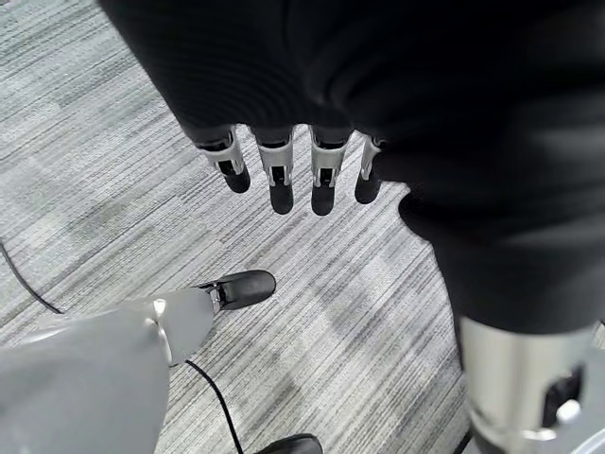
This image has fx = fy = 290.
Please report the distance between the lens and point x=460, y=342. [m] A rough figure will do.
around 0.11 metres
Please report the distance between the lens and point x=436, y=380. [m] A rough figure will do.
around 0.60 metres
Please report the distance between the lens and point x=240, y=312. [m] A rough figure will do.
around 0.52 metres
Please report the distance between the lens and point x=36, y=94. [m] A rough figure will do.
around 0.49 metres
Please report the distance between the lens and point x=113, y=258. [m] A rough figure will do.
around 0.49 metres
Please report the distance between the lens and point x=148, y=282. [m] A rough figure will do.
around 0.50 metres
